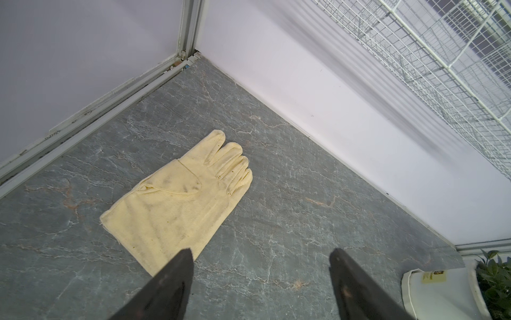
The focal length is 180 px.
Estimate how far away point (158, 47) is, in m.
0.422
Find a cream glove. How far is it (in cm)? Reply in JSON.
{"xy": [177, 205], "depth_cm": 28.8}
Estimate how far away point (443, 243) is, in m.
0.643
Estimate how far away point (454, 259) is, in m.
0.632
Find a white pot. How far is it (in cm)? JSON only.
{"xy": [442, 294], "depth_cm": 37.5}
